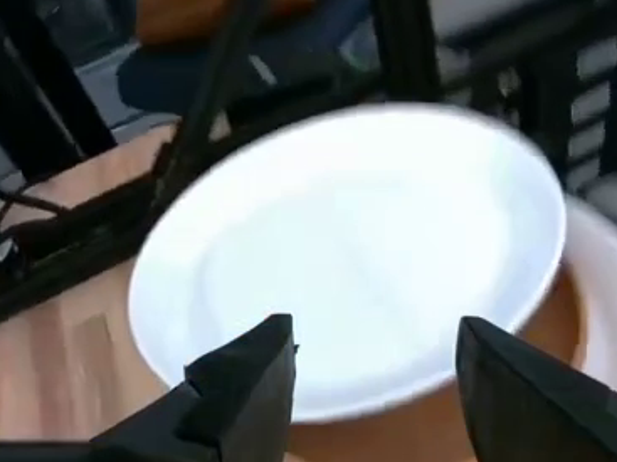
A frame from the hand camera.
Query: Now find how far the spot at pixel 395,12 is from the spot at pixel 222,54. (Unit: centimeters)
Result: 13.2 cm
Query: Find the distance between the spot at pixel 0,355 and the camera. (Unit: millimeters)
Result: 388 mm
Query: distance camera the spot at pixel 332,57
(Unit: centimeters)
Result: 52.4 cm
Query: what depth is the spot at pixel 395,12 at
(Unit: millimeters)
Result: 397 mm
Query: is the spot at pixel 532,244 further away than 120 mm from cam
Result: yes
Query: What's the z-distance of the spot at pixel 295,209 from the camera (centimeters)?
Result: 35.3 cm
